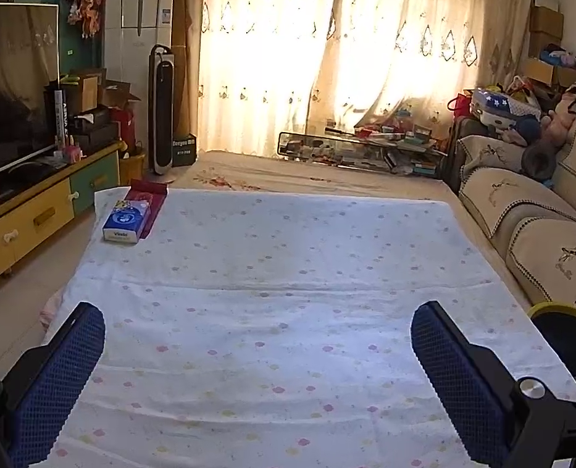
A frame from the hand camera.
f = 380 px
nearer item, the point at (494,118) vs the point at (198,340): The point at (198,340)
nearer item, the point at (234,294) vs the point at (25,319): The point at (234,294)
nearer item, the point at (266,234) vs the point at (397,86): The point at (266,234)
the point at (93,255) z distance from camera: 18.5in
